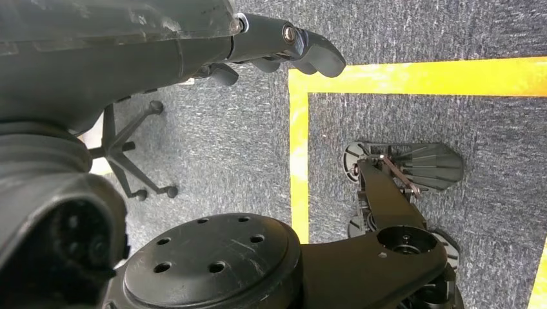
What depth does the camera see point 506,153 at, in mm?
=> The depth is 457 millimeters.
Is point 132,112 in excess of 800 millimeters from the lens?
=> yes
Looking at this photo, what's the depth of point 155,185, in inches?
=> About 49.7 inches.
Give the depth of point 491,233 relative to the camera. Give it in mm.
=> Roughly 497 millimeters.
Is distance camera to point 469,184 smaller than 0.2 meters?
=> no
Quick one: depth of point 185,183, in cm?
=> Maybe 112.5 centimeters.
